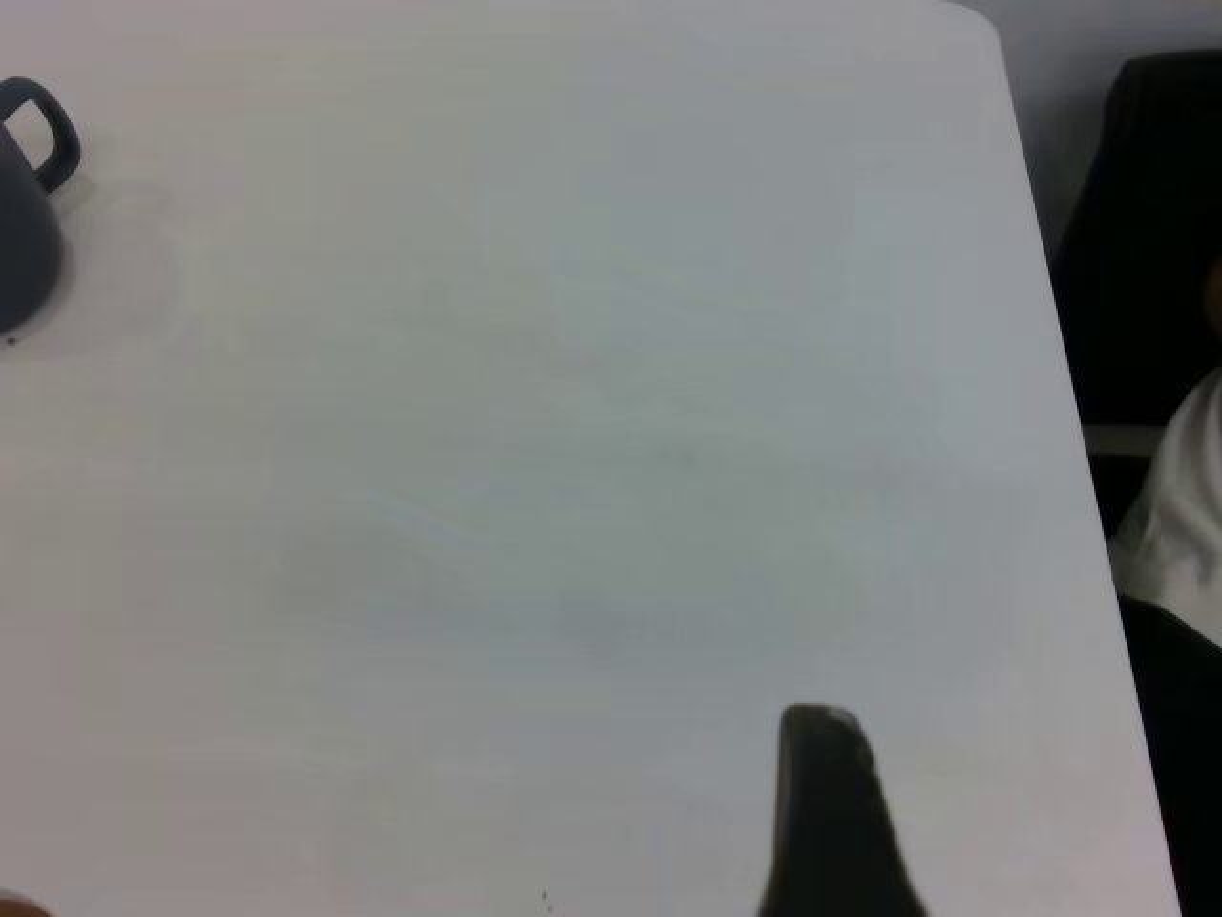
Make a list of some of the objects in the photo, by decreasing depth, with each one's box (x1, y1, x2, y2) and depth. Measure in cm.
1. black chair: [1052, 52, 1222, 529], 92.4 cm
2. white cloth: [1109, 369, 1222, 646], 74.5 cm

